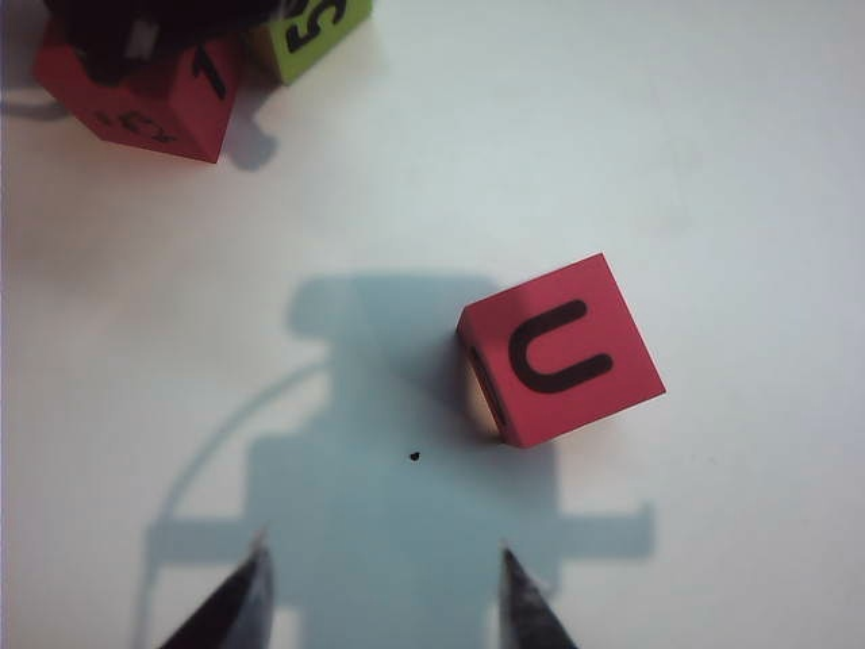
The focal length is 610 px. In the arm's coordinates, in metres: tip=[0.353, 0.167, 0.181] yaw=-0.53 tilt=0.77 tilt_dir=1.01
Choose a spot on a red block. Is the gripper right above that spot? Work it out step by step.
Red block: pixel (560, 358)
Where the gripper would land: (408, 500)
Error right in the image ~ 0.048 m
Error up in the image ~ 0.048 m
Image right, in the arm's axes = (cos(yaw), sin(yaw)) = (cos(-0.53), sin(-0.53)) = (0.863, -0.506)
Image up, in the arm's axes = (-sin(yaw), cos(yaw)) = (0.506, 0.863)
Move = error right * image right + error up * image up = 0.048 * (0.863, -0.506) + 0.048 * (0.506, 0.863) = (0.066, 0.017) m
Goal = tip + move = (0.353, 0.167) + (0.066, 0.017) = (0.419, 0.184) m
Length of the move = sqrt(0.066**2 + 0.017**2) = 0.068 m
Lined up (within 0.02 m)? 0.068 >= 0.02, so no
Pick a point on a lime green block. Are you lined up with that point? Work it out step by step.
Lime green block: pixel (289, 43)
Where the gripper would land: (408, 500)
Error right in the image ~ -0.051 m
Error up in the image ~ 0.173 m
Image right, in the arm's axes = (cos(yaw), sin(yaw)) = (cos(-0.53), sin(-0.53)) = (0.863, -0.506)
Image up, in the arm's axes = (-sin(yaw), cos(yaw)) = (0.506, 0.863)
Move = error right * image right + error up * image up = -0.051 * (0.863, -0.506) + 0.173 * (0.506, 0.863) = (0.044, 0.175) m
Goal = tip + move = (0.353, 0.167) + (0.044, 0.175) = (0.397, 0.342) m
Length of the move = sqrt(0.044**2 + 0.175**2) = 0.180 m
Lined up (within 0.02 m)? 0.180 >= 0.02, so no
